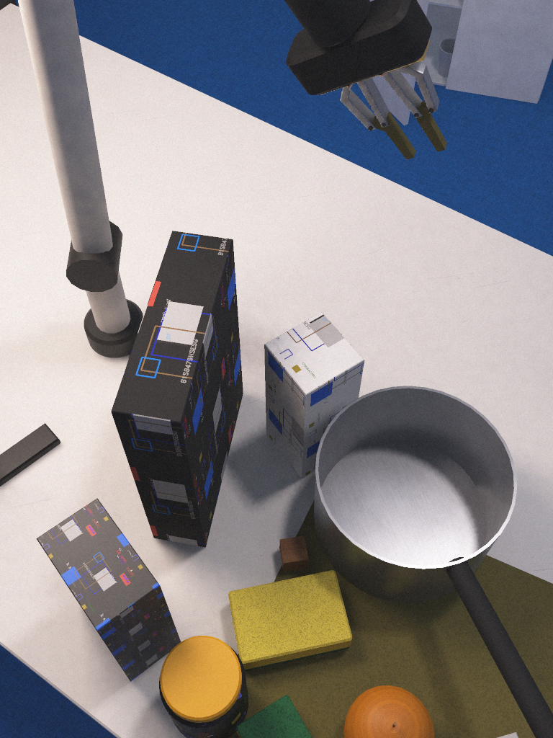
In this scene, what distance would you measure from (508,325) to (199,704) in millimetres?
615

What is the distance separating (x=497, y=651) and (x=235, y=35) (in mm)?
2179

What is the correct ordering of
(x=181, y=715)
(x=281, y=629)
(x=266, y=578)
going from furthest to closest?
1. (x=266, y=578)
2. (x=281, y=629)
3. (x=181, y=715)

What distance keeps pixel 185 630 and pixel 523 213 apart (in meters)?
1.575

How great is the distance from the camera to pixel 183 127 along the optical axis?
4.152 feet

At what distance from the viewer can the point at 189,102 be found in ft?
4.254

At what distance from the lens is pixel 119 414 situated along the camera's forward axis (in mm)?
676

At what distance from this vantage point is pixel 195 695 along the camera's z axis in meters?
0.712

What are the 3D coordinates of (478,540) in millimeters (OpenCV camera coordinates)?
(220, 187, 902)

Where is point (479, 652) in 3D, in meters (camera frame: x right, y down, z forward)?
(0.206, 0.288, 0.842)

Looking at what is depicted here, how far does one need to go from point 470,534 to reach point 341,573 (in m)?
0.150

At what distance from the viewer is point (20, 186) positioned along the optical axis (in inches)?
47.20

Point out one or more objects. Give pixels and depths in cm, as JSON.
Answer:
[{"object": "box", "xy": [112, 587], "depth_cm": 69.1}, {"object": "block", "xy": [294, 553], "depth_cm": 87.0}]

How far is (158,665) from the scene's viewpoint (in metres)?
0.836

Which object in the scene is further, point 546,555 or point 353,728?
point 546,555

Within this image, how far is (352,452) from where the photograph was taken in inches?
37.78

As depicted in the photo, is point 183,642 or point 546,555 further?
point 546,555

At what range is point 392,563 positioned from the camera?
30.45 inches
